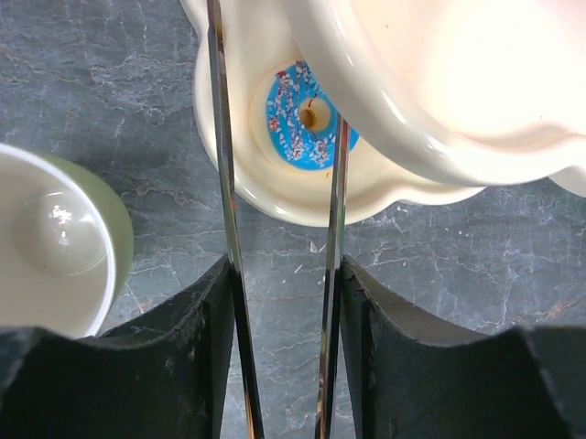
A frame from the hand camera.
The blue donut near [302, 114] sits 21 cm from the camera.
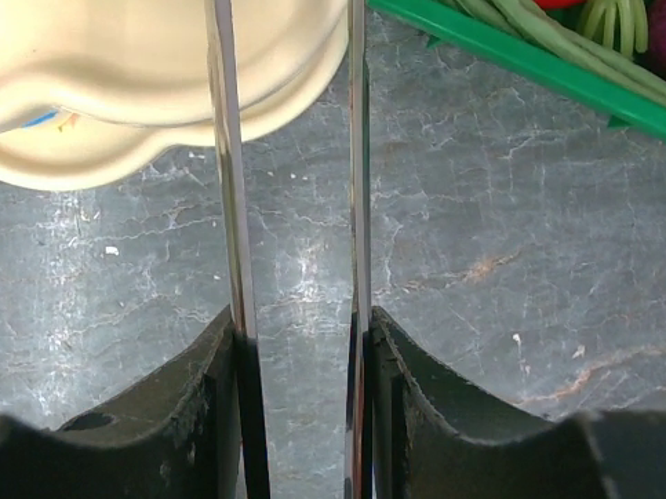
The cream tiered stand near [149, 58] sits 17 cm from the camera.
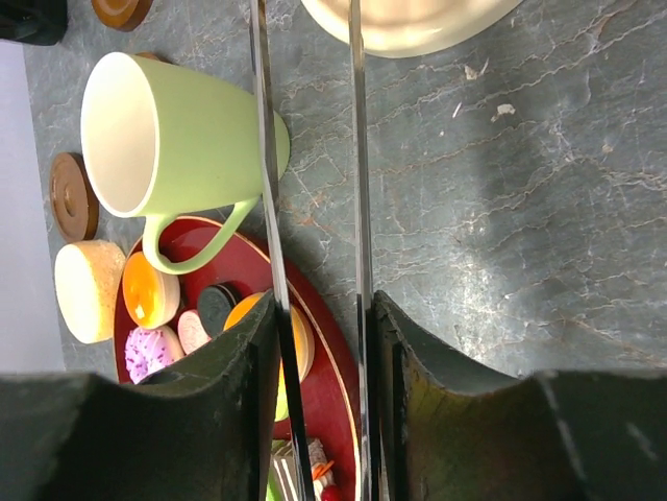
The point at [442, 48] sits 20 cm from the camera.
